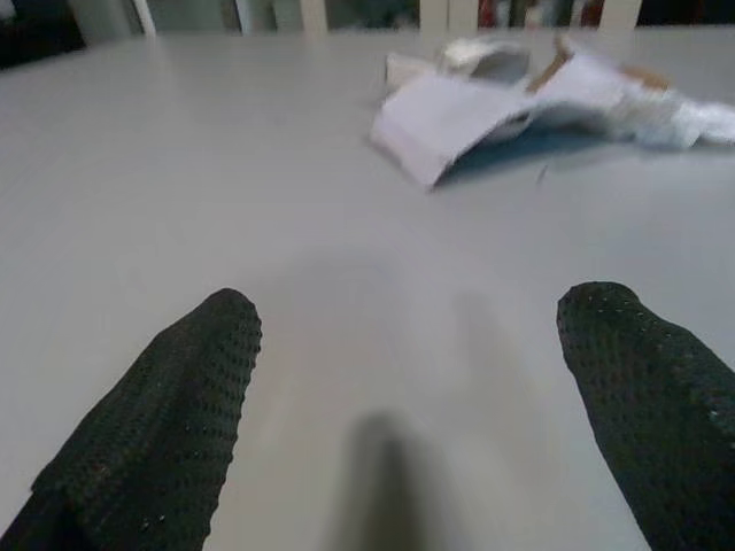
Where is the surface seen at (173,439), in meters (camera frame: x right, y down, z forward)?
(-0.027, 0.022, 0.063)

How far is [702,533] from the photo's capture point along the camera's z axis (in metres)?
0.06

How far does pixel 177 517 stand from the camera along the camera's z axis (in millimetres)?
65

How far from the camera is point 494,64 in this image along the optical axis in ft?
1.23

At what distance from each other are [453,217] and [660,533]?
184mm

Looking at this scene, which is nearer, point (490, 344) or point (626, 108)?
point (490, 344)

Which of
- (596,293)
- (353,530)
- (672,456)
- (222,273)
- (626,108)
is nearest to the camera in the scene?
(672,456)

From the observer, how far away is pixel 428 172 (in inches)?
10.63

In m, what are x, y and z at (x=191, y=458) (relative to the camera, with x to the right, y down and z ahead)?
(-0.026, 0.026, 0.067)

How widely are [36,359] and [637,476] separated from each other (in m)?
0.20

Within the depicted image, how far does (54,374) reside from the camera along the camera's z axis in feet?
0.56

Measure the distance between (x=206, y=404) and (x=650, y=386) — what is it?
67 millimetres

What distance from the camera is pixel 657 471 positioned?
6.8 cm

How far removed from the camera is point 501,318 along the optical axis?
175 mm

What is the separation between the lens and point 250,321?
0.10 m

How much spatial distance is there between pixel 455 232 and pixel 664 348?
0.16 meters

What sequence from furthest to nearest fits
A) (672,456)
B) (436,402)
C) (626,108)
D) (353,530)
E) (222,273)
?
(626,108), (222,273), (436,402), (353,530), (672,456)

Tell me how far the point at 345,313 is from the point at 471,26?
101.5 cm

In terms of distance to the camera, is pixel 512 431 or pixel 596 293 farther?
pixel 512 431

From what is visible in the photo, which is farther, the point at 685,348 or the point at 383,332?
the point at 383,332

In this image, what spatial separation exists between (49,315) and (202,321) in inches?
6.23

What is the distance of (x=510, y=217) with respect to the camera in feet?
0.77

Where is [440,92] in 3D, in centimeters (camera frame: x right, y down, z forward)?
(4.5, -12.0, 30.9)
